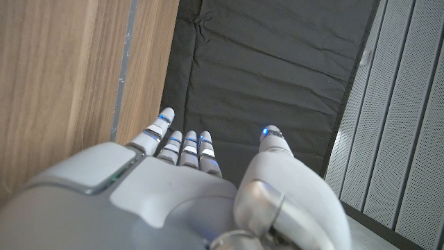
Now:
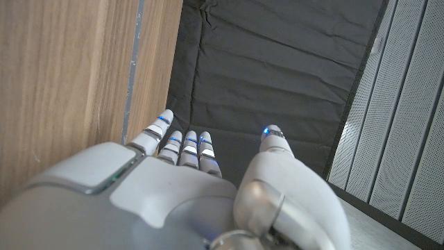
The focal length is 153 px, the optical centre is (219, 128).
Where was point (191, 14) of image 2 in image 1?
[185, 27]
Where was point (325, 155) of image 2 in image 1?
[318, 165]
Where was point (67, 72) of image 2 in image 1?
[46, 99]
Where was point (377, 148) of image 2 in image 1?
[370, 157]
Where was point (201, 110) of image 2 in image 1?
[194, 121]
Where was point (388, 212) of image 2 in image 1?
[382, 221]
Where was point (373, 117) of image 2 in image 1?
[364, 127]
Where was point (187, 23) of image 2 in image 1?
[181, 36]
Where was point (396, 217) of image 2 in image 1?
[389, 226]
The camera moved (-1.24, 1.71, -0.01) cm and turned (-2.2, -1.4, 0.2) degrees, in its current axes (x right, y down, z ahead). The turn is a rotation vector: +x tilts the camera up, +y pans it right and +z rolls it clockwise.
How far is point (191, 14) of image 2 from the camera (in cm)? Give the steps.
Match in image 1: (185, 27)
Lens distortion: small, but non-square pixels can throw off triangulation
Depth by eye ≈ 55.2 cm
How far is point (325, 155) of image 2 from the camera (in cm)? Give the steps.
Match in image 1: (318, 165)
Lens distortion: small
With the camera's turn undone = (318, 165) rotated by (2.2, 1.4, -0.2) degrees = (323, 159)
Shift in y = 159 - 155 = 4 px, too small to triangulate
Depth by eye ≈ 79.6 cm
